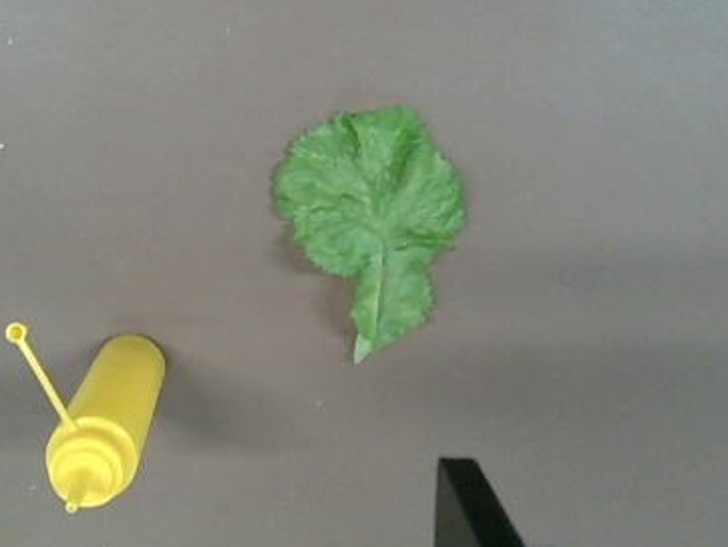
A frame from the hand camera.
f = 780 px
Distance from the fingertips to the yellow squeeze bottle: 245 mm.
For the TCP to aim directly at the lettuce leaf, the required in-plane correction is 80 mm to the right and 21 mm up.
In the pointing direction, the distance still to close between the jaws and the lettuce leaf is 352 mm.
